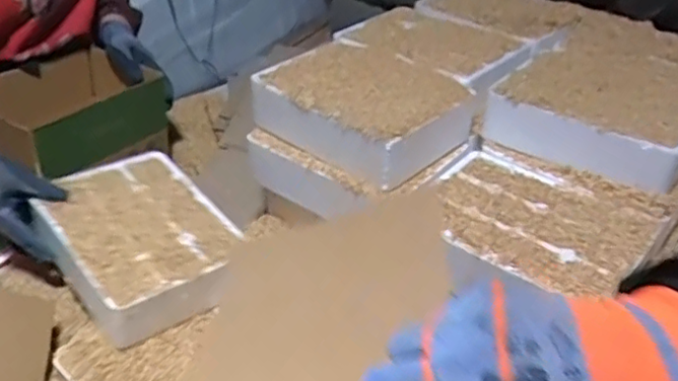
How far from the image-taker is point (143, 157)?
2.907 ft

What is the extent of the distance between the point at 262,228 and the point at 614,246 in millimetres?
458

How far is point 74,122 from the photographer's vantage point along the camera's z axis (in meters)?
1.115

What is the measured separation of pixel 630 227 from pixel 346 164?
32.8 cm

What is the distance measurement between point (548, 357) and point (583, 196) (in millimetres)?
540

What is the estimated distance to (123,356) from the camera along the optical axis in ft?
2.349

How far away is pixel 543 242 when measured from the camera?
0.694 metres

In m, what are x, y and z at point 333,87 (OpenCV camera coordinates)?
(-0.007, -0.129, 0.807)

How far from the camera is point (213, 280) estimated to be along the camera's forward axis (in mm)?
762

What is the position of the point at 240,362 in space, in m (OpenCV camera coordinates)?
(-0.089, 0.155, 0.581)

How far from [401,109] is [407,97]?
32 mm

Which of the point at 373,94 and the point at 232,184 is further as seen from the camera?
the point at 232,184

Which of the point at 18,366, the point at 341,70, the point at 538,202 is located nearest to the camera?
the point at 18,366

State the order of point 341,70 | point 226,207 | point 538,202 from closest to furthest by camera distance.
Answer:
point 538,202 → point 341,70 → point 226,207

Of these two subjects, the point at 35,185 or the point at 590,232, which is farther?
the point at 35,185

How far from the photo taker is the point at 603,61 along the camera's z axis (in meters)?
0.887

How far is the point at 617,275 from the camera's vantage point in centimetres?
65.0

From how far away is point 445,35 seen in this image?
94.2 cm

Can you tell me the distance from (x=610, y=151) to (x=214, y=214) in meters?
0.493

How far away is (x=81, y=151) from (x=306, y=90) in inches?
21.21

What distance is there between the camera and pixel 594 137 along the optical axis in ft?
2.532

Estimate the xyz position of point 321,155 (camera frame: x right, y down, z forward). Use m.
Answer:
(-0.022, -0.043, 0.796)
